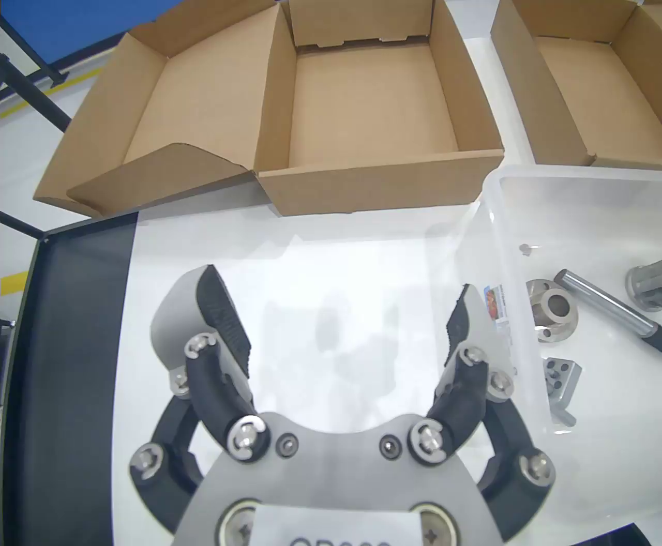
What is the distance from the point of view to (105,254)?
0.306m

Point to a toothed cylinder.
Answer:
(646, 283)

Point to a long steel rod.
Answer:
[605, 304]

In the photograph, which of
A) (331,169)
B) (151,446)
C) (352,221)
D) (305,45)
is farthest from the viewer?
(305,45)

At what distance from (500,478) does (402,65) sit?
442mm

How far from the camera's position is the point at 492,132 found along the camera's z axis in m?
0.203

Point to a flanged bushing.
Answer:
(553, 309)

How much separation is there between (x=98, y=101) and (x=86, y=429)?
383 mm

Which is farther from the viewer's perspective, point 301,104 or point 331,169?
point 301,104

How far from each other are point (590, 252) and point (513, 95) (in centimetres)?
21.9

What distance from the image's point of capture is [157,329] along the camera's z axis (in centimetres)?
8.4

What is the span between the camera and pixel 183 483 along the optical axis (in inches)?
2.52

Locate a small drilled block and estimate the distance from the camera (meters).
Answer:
[561, 382], 0.181 meters

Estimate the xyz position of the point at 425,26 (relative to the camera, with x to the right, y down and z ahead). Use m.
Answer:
(0.143, -0.350, 0.324)

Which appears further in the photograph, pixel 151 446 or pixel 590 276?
pixel 590 276

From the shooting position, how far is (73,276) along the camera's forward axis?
1.011 ft

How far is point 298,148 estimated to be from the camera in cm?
29.8

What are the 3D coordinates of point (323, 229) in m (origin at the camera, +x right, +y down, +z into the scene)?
(-0.001, -0.048, 0.266)

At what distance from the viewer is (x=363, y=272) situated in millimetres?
245

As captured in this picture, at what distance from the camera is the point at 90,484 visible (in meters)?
0.214

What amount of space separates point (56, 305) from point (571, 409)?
57.1cm
